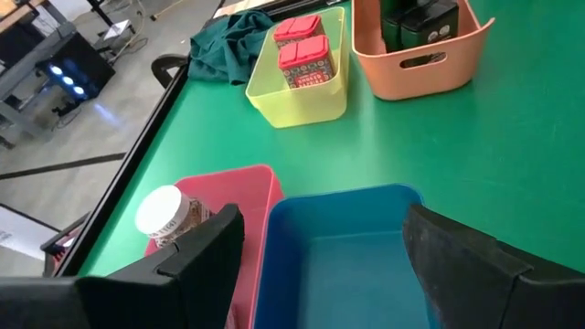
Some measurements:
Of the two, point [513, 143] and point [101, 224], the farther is point [101, 224].
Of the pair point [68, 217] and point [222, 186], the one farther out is point [68, 217].
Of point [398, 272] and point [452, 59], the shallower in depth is point [398, 272].
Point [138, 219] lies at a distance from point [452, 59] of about 345 mm.
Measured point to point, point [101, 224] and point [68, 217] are 1931 mm apart.
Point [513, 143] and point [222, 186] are 301 mm apart.
